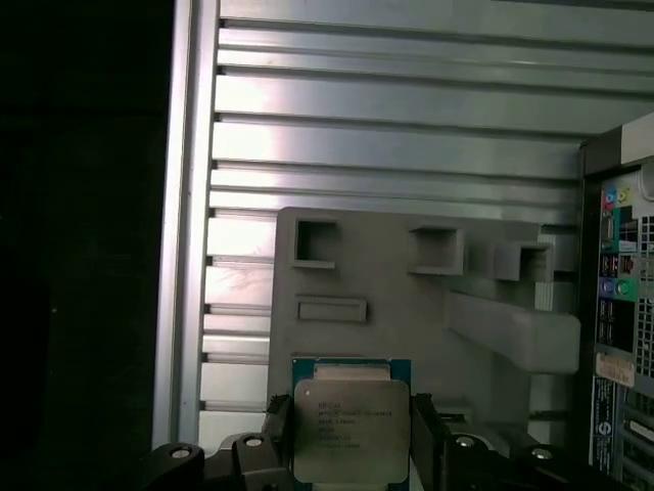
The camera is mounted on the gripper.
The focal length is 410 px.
Is the slatted counter near [409, 103] more remote from the camera than the cpu near [352, 425]? Reply YES or NO. YES
What distance separates the grey fixture plate near [409, 307] from the camera? 13.0 inches
Tell me how far into the scene the point at [195, 395] sits, measured from the camera. 13.0 inches
